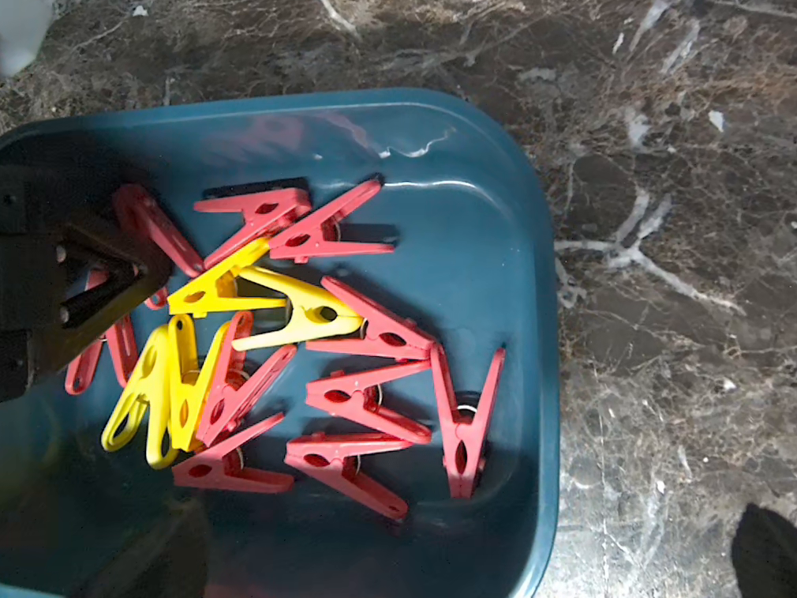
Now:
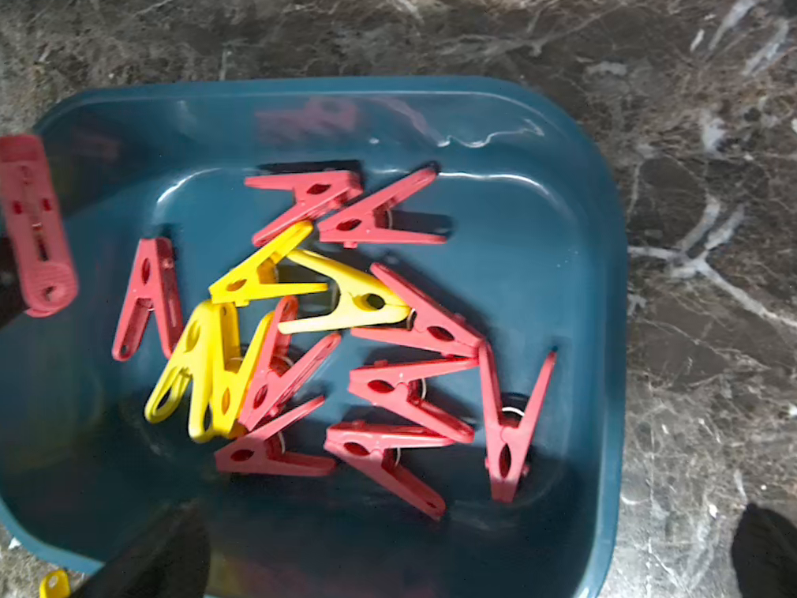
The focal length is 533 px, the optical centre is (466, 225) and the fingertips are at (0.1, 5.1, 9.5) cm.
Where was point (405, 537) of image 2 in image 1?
[368, 543]
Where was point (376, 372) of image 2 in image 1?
[332, 382]
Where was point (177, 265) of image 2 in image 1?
[128, 294]
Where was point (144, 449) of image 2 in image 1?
[101, 483]
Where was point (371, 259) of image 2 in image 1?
[322, 273]
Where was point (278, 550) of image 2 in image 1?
[244, 570]
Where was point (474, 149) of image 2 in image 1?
[414, 158]
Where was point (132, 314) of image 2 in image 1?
[85, 347]
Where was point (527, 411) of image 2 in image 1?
[480, 408]
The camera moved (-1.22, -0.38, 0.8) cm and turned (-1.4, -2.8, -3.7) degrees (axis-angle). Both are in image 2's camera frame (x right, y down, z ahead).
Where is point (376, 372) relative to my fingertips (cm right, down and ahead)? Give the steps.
Match in image 1: (332, 382)
Lens distortion: small
Without the rotation = (332, 382) rotated by (1.4, 2.8, 3.7) degrees = (351, 358)
Disparity in x = 351 - 376 = -25 px
Pixels from centre = 351 - 466 = -115 px
Depth = (focal length · move right - pixels from centre · move ahead) / disparity = (533 · (-1.22) - (-115) · 0.8) / (-25) = (-650.26 - (-92)) / (-25) = -558.26 / (-25) = 22.3 cm
Right of the camera ≈ -3.8 cm
Down from the camera ≈ 5.7 cm
From the fingertips = (right, down, depth) - fingertips = (-3.8, 5.7, 22.3) - (0.1, 5.1, 9.5) = (-3.9, 0.6, 12.8) cm
If I closed now, would that point be between the fingertips? no
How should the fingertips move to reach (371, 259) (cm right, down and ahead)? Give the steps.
Match in image 1: (322, 273)
Lens distortion: small
Without the rotation = (322, 273) rotated by (1.4, 2.8, 3.7) degrees = (347, 251)
Disparity in x = 347 - 371 = -24 px
Pixels from centre = 347 - 466 = -119 px
Depth = (focal length · move right - pixels from centre · move ahead) / disparity = (533 · (-1.22) - (-119) · 0.8) / (-24) = (-650.26 - (-95.2)) / (-24) = -555.06 / (-24) = 23.1 cm
Right of the camera = (x - centre x) · depth / focal length = (371 - 466) · 23.1 / 533 = -4.1 cm
Down from the camera = (y - centre y) · depth / focal length = (259 - 225) · 23.1 / 533 = 1.5 cm
From the fingertips = (right, down, depth) - fingertips = (-4.1, 1.5, 23.1) - (0.1, 5.1, 9.5) = (-4.2, -3.6, 13.6) cm
If I closed now, would that point be between the fingertips? no
